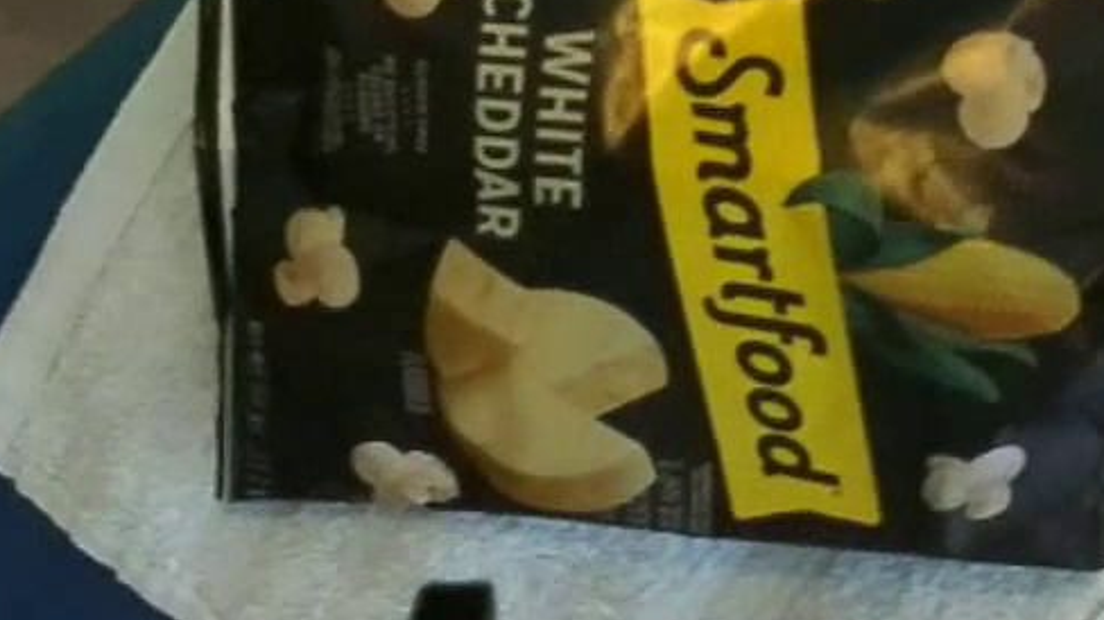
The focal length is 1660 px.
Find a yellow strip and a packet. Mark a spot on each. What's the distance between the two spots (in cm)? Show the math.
Yellow strip: at (759, 252), depth ≈ 29.0 cm
Packet: at (582, 204), depth ≈ 29.2 cm
Difference across the image ≈ 3.2 cm
Depth difference = 29.2 − 29.0 = 0.2 cm
Distance = √(difference across the image² + depth difference²) = √(3.2² + 0.2²) = 3.2 cm
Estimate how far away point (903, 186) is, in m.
0.281
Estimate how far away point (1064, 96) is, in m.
0.278
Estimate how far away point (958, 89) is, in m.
0.279
